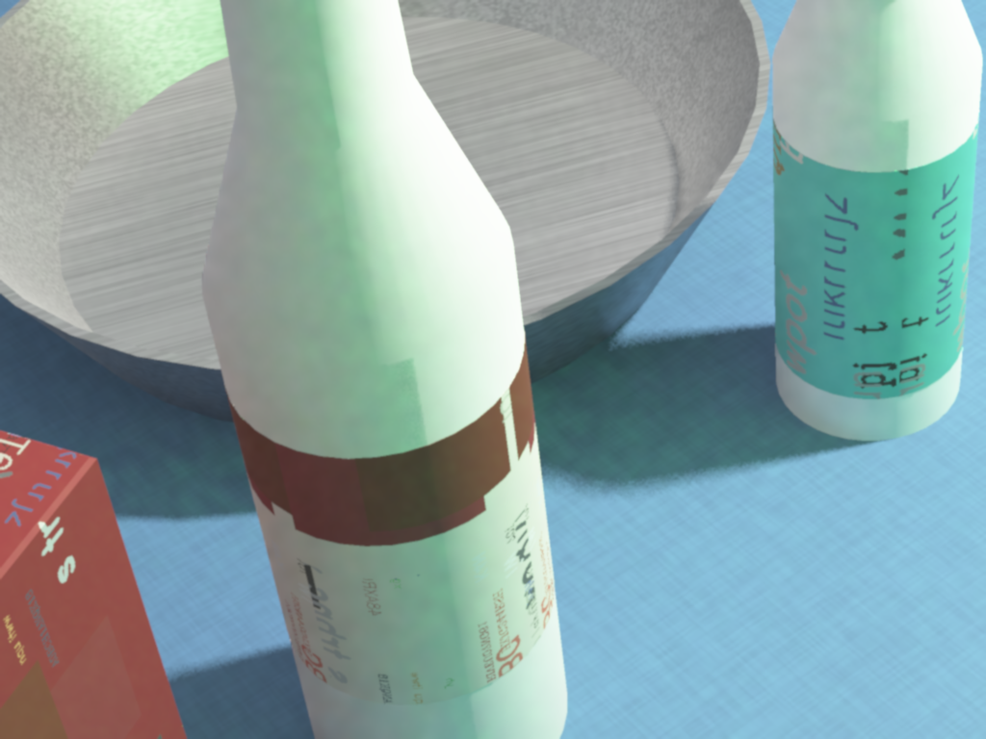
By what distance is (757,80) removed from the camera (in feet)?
1.958

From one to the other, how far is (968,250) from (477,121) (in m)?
0.187

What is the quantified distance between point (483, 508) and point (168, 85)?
0.312m

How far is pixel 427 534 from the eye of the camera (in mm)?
420

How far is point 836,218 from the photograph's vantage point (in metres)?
0.507

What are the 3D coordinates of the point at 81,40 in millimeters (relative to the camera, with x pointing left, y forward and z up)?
(129, 674, 103)

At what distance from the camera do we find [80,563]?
364 mm

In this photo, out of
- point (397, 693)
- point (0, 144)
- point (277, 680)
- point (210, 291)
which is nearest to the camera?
point (210, 291)

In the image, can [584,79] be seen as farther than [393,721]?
Yes

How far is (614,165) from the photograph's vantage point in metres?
0.641

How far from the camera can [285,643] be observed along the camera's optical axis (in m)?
0.523

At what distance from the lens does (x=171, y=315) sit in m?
0.611

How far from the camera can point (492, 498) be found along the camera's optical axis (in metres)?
0.425

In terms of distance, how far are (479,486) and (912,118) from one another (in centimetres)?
14.1

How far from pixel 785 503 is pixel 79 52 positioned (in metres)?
0.277

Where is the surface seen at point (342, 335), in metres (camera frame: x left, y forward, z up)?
(0.027, 0.386, 0.006)

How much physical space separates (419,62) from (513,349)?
11.57 inches

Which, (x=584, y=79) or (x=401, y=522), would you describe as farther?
(x=584, y=79)

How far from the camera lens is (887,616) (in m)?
0.511

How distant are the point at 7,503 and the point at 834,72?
0.222 metres

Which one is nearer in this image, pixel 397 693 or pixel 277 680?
pixel 397 693

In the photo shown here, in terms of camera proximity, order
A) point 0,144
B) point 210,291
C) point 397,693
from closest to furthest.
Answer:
point 210,291 < point 397,693 < point 0,144

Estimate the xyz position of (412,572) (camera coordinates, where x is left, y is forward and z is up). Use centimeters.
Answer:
(1.6, 42.7, -4.0)
